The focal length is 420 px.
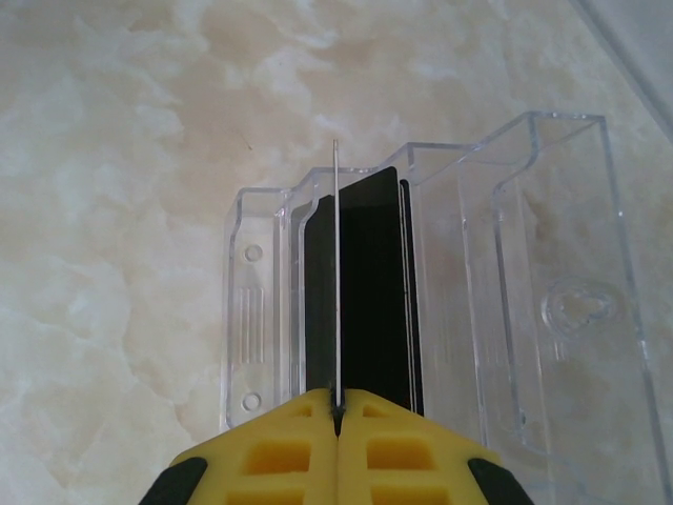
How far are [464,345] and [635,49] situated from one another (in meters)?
0.23

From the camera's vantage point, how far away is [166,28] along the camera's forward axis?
19.3 centimetres

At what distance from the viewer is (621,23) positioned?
10.43 inches

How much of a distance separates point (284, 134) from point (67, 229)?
10.1 centimetres

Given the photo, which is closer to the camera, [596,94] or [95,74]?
[95,74]

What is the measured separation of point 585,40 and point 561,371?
202 millimetres

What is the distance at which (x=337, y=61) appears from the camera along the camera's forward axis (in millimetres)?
210

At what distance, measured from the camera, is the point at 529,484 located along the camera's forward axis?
0.19m

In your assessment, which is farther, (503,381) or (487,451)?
(503,381)

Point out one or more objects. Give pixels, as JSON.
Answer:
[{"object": "clear plastic tray", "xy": [526, 284]}, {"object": "thin credit card", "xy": [335, 274]}]

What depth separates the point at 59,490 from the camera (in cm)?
14.7

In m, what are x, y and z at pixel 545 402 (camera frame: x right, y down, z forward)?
(0.100, 0.070, 0.197)

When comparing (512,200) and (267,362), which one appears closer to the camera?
(267,362)

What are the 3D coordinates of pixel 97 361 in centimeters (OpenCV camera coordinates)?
(-9.2, 4.0, 15.8)

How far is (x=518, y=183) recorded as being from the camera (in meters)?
0.22

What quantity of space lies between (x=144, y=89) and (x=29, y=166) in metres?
0.06

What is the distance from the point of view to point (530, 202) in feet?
0.72

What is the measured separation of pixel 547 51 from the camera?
0.24 m
